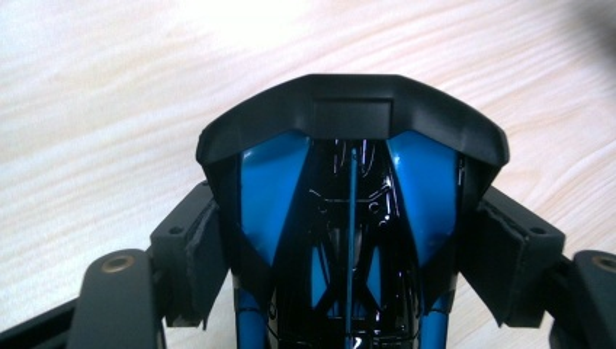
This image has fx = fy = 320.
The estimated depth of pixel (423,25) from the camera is 9 inches.
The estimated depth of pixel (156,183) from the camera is 7 inches.
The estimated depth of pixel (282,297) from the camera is 3 inches.
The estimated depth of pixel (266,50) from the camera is 8 inches.
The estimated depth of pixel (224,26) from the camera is 8 inches.
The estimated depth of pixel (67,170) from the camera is 6 inches.
